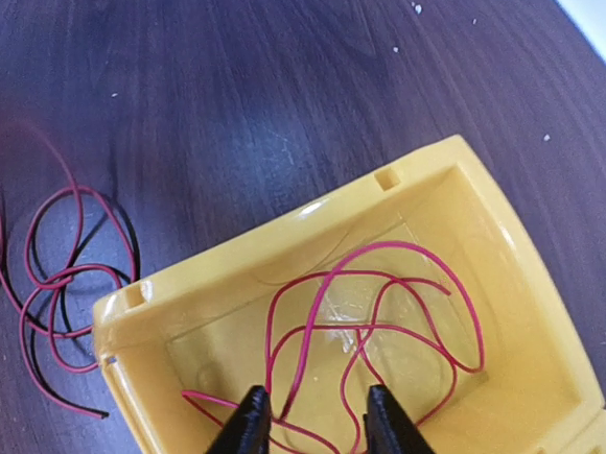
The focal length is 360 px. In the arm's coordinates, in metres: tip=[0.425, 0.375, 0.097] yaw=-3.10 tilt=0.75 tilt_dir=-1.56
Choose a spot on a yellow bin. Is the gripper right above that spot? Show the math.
Yellow bin: at (503, 424)
Spot straight below the gripper: (313, 375)
Offset right in the image: about 0.075 m
Offset up in the image: about -0.023 m
Image right, in the arm's axes = (cos(yaw), sin(yaw)) = (cos(-3.10), sin(-3.10)) = (-0.999, -0.042)
Image up, in the arm's axes = (-sin(yaw), cos(yaw)) = (0.042, -0.999)
Move = offset right * image right + offset up * image up = 0.075 * (-0.999, -0.042) + (-0.023) * (0.042, -0.999) = (-0.076, 0.020) m
Goal = tip + move = (0.425, 0.375) + (-0.076, 0.020) = (0.349, 0.395) m
Distance to move = sqrt((-0.076)^2 + 0.020^2) = 0.079 m
Lined up (within 0.02 m)? 0.079 >= 0.02, so no
